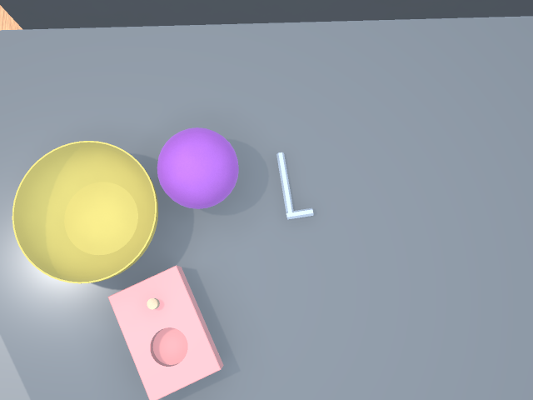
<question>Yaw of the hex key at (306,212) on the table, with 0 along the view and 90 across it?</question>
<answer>7 degrees</answer>
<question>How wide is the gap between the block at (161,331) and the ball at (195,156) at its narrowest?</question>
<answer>1.6 inches</answer>
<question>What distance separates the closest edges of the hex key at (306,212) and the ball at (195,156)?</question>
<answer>1.4 inches</answer>
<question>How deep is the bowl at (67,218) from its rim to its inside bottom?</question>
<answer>1.4 inches</answer>
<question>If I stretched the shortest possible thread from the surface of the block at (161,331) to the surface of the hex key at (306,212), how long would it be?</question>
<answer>3.3 inches</answer>
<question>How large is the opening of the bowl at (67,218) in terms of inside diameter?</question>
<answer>3.7 inches</answer>
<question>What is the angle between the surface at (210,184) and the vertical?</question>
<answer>47 degrees</answer>
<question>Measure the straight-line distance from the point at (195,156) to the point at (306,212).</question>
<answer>3.8 inches</answer>
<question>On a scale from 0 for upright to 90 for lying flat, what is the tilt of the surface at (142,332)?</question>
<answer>90 degrees</answer>
